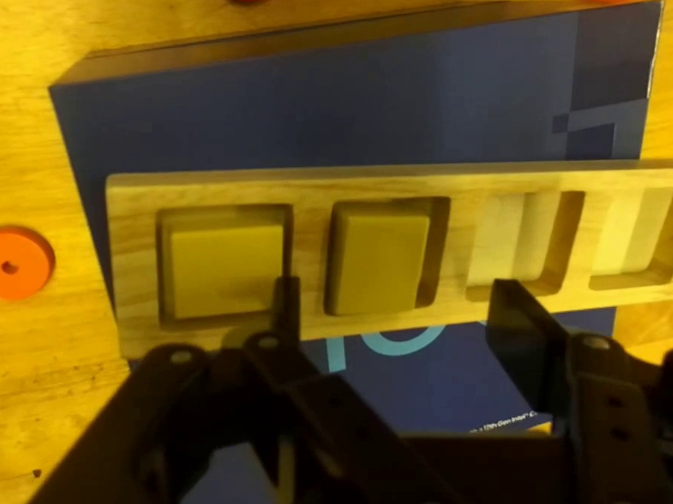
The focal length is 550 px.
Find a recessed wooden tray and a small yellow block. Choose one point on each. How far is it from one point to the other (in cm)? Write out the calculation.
Recessed wooden tray: at (593, 229), depth ≈ 19.4 cm
Small yellow block: at (381, 229), depth ≈ 16.4 cm
Difference across the image ≈ 7.9 cm
Depth difference = 19.4 − 16.4 = 3.0 cm
Distance = √(difference across the image² + depth difference²) = √(7.9² + 3.0²) = 8.5 cm
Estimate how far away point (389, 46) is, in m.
0.160
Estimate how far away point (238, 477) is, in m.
0.210
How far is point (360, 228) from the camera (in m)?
0.162
